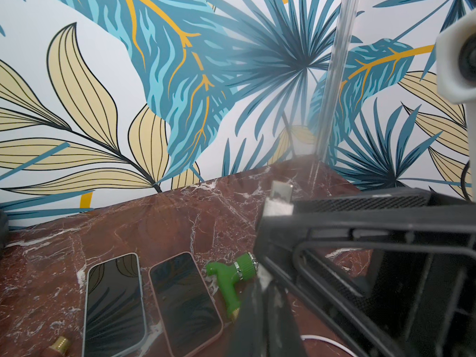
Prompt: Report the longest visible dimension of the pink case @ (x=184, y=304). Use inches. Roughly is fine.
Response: Roughly 6 in at its longest.

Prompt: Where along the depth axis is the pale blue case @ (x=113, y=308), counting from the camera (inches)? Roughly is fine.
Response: Depth: 14 in.

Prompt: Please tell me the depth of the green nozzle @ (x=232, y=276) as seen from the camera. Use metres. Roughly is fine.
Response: Somewhere near 0.39 m.

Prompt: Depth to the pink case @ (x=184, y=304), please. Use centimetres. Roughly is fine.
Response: Around 36 cm.

